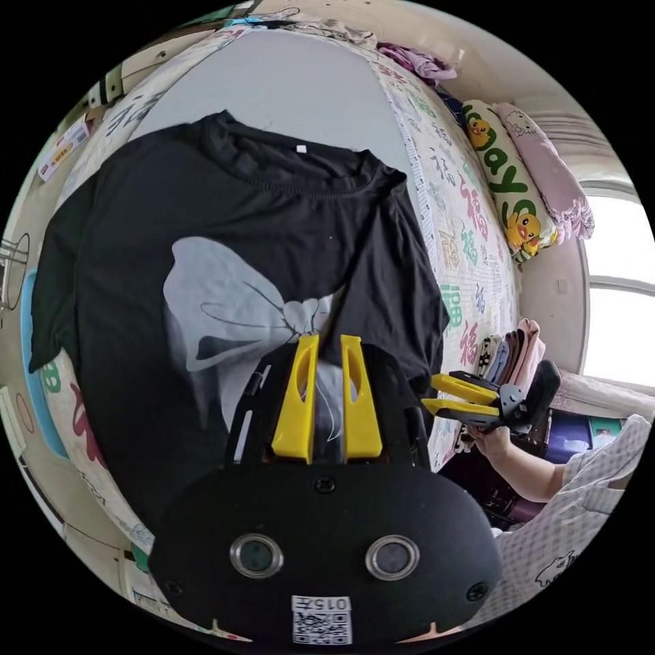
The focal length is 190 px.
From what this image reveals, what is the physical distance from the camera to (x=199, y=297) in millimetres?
144

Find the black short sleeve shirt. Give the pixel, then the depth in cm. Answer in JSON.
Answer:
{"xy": [273, 224], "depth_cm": 16.8}

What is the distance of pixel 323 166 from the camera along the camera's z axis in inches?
7.26

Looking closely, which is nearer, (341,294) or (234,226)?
(234,226)

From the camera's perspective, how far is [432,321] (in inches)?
11.21

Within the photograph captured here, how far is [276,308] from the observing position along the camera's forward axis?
17.9 centimetres

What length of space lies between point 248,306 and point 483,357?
622mm

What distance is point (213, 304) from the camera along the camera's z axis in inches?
5.94

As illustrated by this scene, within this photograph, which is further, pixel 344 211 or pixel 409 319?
pixel 409 319

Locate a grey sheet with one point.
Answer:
(293, 75)

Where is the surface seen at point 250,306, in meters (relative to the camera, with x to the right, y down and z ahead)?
(-0.074, -0.024, 0.167)

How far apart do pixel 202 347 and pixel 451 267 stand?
1.482 feet

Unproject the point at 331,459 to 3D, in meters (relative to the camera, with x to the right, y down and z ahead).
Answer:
(0.002, 0.162, 0.213)

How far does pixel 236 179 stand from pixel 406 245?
0.23m

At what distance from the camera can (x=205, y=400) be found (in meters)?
0.15

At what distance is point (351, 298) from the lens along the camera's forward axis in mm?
211

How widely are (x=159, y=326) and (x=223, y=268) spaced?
0.256 feet

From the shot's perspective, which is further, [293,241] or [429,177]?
[429,177]

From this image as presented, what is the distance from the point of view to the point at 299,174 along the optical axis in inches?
6.76
